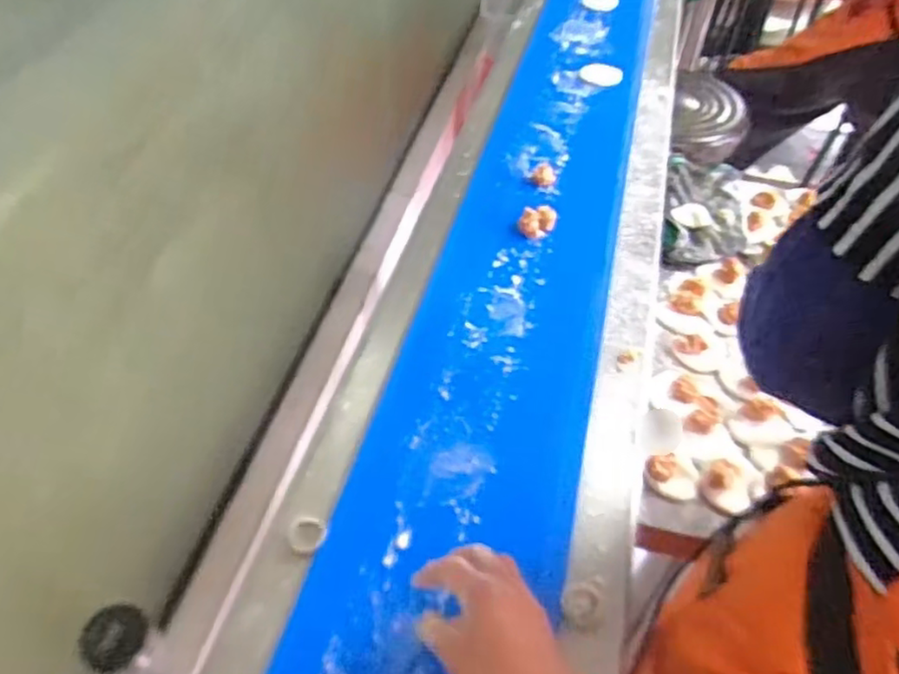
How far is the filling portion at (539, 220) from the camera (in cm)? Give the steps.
Edge pixels: (517, 222), (556, 222)
Actual span ≈ 4.4 cm
Span in the image = 556 - 517 = 39 px
Focal length ≈ 670 px
Distance from the camera = focal length · actual span / span in the image = 670 · 4.4 / 39 = 75.6 cm
